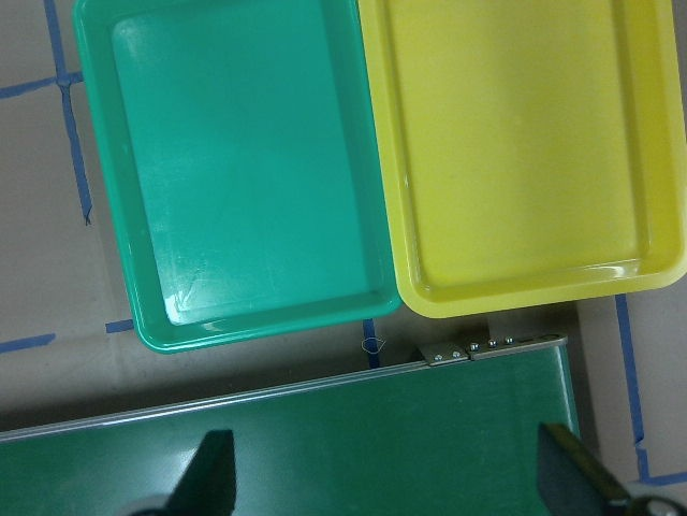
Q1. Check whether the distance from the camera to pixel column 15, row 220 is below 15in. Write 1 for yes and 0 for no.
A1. 0

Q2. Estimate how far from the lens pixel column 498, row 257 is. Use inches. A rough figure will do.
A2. Around 18in

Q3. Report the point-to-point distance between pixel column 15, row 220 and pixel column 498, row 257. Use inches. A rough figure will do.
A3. Around 18in

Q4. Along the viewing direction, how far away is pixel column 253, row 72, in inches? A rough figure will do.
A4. Around 18in

